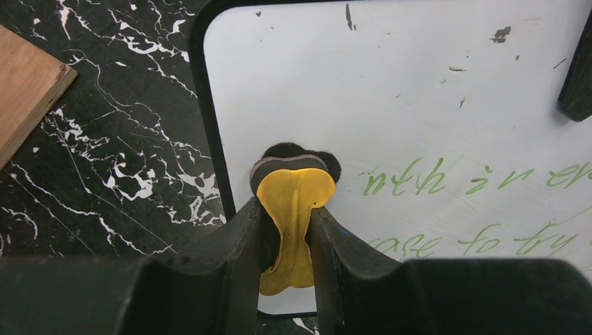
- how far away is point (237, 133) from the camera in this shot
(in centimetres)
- I'd estimate 11.5 cm.
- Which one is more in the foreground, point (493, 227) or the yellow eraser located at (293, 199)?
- The yellow eraser located at (293, 199) is closer to the camera.
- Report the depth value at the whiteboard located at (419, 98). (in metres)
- Depth: 0.113 m.
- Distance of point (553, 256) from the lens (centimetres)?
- I'd say 18.8 cm.
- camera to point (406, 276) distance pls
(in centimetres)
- It's about 3.3 cm away.
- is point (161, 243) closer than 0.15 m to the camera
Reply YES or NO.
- NO
